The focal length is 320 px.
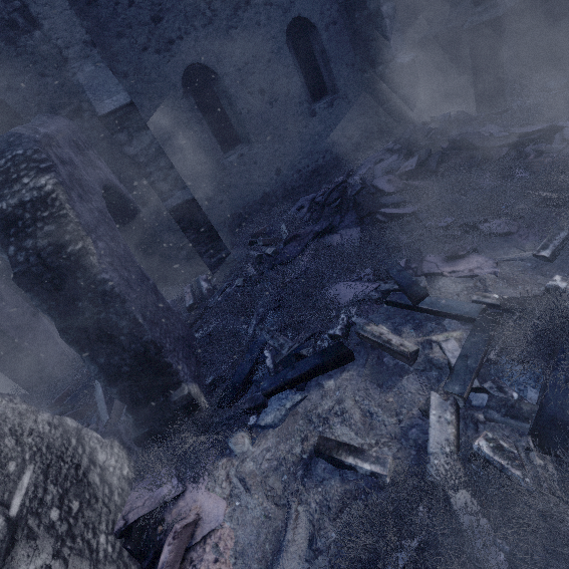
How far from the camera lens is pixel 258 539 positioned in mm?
2988

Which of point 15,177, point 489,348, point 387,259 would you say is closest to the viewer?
point 489,348

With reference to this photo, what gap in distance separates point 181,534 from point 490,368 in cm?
341

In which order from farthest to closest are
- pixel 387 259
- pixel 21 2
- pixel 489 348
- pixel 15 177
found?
pixel 21 2 → pixel 387 259 → pixel 15 177 → pixel 489 348

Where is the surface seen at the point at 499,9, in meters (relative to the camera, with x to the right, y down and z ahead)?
(4.41, -5.65, 6.31)

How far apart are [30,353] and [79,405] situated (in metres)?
1.76

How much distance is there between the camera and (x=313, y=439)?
3507mm

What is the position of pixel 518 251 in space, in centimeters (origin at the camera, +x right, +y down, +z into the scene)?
(319, -45, 424)

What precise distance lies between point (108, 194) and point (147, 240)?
4.86 ft

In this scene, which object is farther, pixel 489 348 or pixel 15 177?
pixel 15 177

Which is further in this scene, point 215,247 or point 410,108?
point 410,108

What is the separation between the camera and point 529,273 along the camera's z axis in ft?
12.7

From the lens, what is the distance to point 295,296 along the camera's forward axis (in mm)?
5142

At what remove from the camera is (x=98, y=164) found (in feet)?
21.0

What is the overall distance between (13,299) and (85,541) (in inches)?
238

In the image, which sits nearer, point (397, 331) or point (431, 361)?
point (431, 361)

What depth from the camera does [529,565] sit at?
1.91 metres

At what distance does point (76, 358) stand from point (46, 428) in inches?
185

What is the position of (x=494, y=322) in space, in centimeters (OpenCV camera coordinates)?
(228, 41, 340)

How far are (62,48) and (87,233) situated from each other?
4858 mm

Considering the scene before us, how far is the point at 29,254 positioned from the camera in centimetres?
361

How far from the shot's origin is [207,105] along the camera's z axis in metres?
7.86

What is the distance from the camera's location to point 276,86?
26.6 feet
